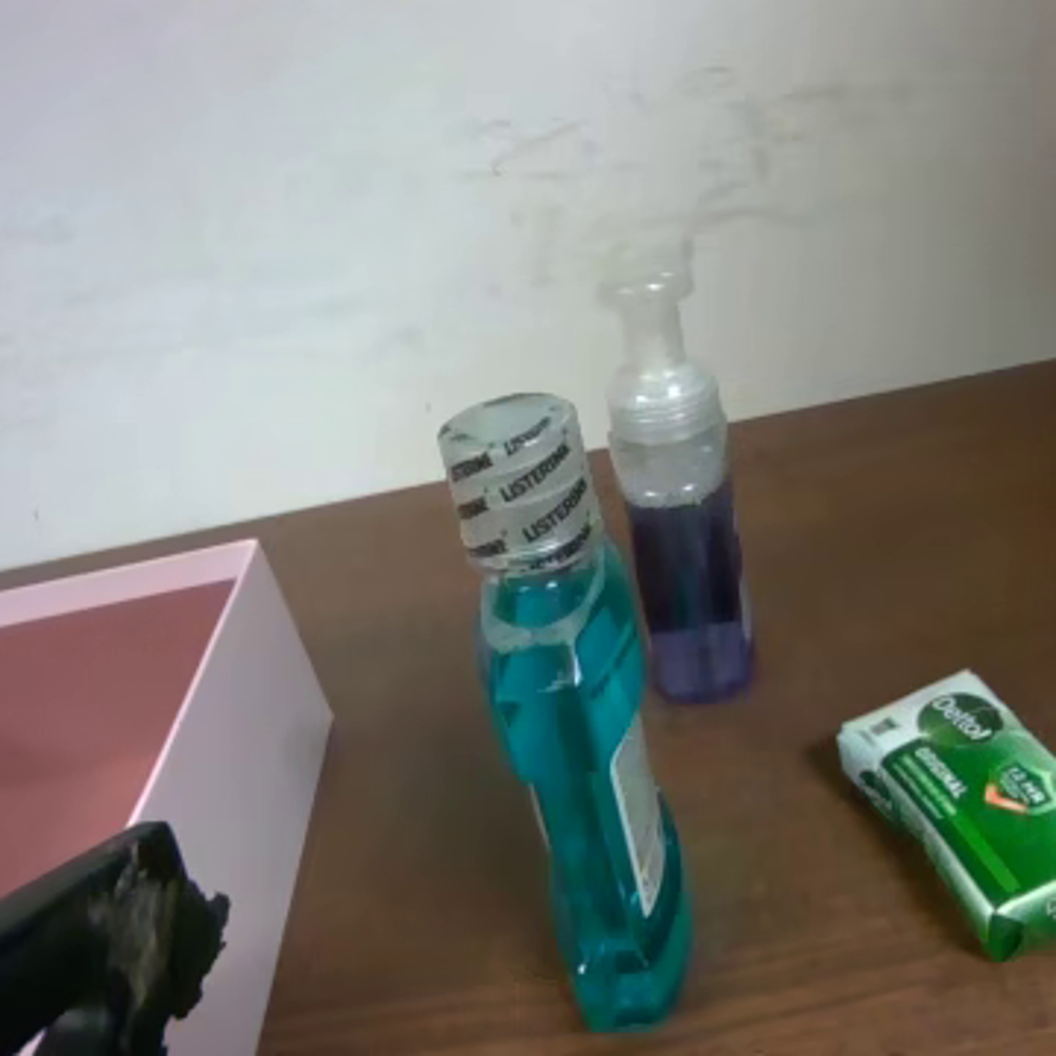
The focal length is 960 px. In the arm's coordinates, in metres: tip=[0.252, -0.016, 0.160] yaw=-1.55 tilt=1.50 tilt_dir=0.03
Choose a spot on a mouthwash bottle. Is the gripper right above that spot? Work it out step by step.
Mouthwash bottle: pixel (564, 655)
Spot straight below the gripper: below the picture
Offset right in the picture: about -0.026 m
Offset up in the picture: about 0.107 m
Picture right, in the arm's axes = (cos(yaw), sin(yaw)) = (cos(-1.55), sin(-1.55)) = (0.021, -1.000)
Picture up, in the arm's axes = (-sin(yaw), cos(yaw)) = (1.000, 0.021)
Move = offset right * picture right + offset up * picture up = -0.026 * (0.021, -1.000) + 0.107 * (1.000, 0.021) = (0.106, 0.028) m
New position = tip + move = (0.252, -0.016) + (0.106, 0.028) = (0.358, 0.012) m
Length of the move = sqrt(0.106^2 + 0.028^2) = 0.110 m
Lined up (within 0.02 m)? 0.110 >= 0.02, so no
